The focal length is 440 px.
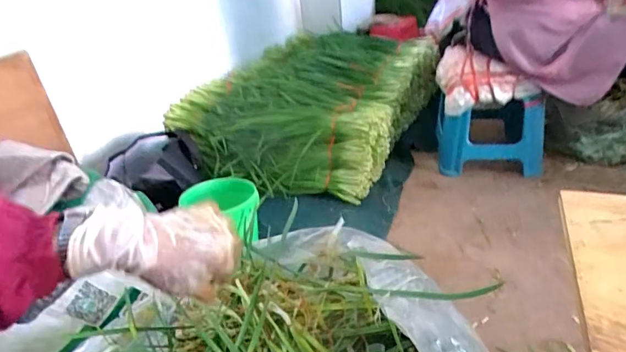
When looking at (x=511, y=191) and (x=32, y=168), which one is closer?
(x=32, y=168)

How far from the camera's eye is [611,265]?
32.9 centimetres

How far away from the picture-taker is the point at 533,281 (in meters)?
0.996

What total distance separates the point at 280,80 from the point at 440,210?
0.905 meters

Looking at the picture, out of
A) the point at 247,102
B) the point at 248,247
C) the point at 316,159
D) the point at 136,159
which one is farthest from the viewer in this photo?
the point at 247,102

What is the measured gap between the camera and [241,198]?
47.40 inches

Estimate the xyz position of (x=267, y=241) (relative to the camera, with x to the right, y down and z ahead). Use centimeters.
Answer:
(-7.3, 10.5, 69.4)

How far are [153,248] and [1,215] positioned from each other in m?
0.110

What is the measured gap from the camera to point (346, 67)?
6.726 feet

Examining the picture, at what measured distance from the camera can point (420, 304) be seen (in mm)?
451

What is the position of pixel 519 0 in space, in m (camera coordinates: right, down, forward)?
(0.488, -0.415, 1.031)

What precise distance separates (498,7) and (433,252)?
63.8 cm

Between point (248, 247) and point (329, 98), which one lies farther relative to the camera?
point (329, 98)

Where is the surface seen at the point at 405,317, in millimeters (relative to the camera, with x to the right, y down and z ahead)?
(93, 143, 439)

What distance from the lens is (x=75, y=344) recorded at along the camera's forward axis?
57.6cm

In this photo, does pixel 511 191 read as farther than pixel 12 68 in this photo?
Yes

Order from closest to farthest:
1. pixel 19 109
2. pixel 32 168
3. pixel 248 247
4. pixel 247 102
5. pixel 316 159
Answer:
pixel 248 247 → pixel 32 168 → pixel 19 109 → pixel 316 159 → pixel 247 102

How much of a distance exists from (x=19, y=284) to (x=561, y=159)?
4.987 ft

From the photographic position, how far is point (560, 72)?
1.116 metres

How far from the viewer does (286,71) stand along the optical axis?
1.820 meters

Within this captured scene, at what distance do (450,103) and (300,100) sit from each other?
2.132ft

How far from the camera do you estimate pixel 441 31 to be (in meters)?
1.882

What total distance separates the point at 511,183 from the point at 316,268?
3.000 ft
